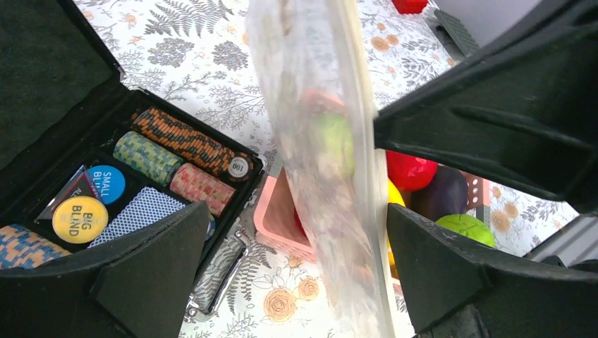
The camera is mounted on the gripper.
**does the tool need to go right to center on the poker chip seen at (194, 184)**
No

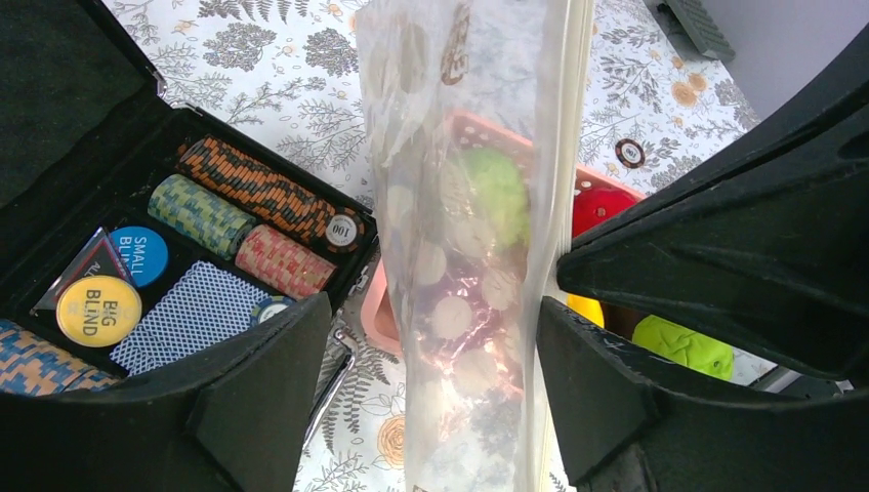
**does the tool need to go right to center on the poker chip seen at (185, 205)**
No

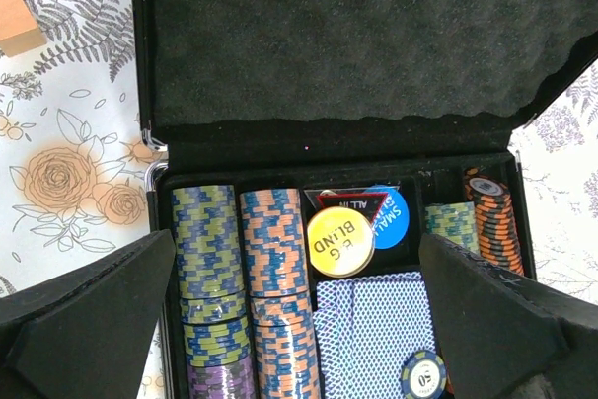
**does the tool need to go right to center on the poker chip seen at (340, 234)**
Yes

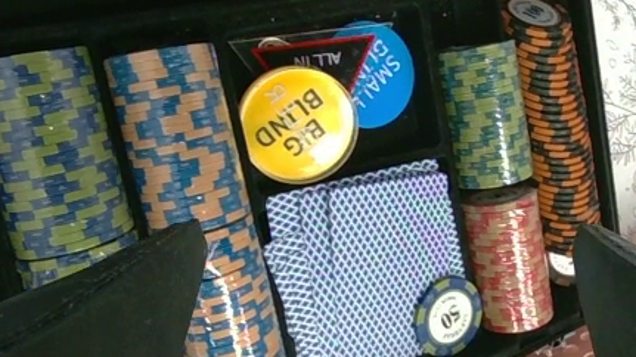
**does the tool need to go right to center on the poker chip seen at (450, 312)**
Yes

